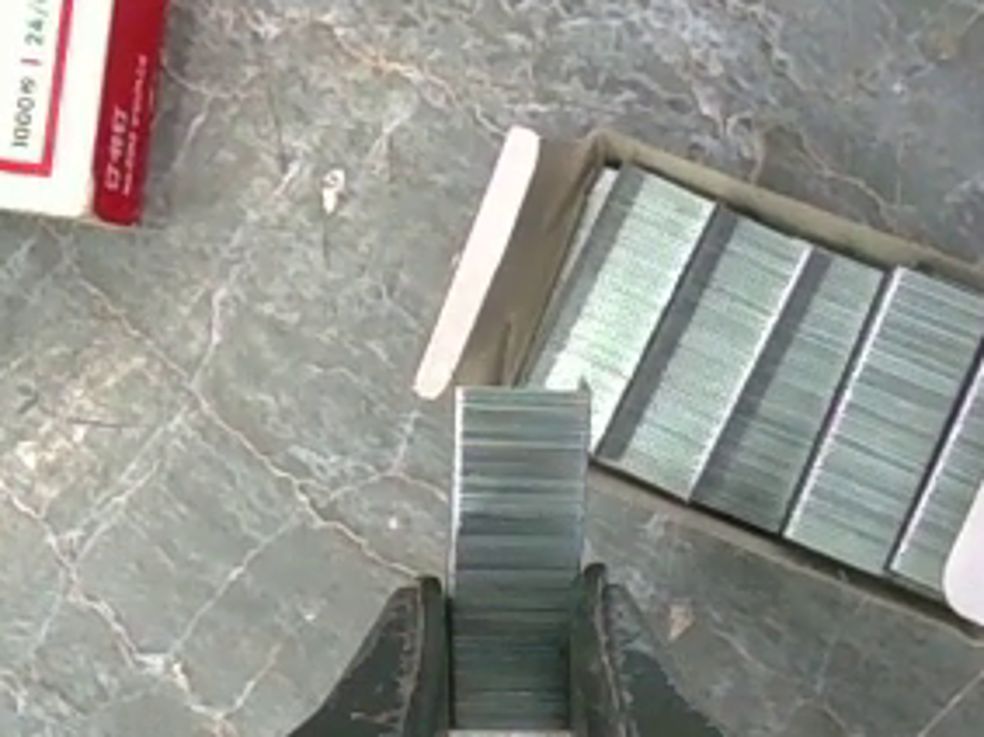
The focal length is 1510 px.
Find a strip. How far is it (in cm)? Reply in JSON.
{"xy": [891, 415], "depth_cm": 17.8}
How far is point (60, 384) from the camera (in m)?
0.208
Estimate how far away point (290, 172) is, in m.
0.202
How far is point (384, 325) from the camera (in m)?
0.201
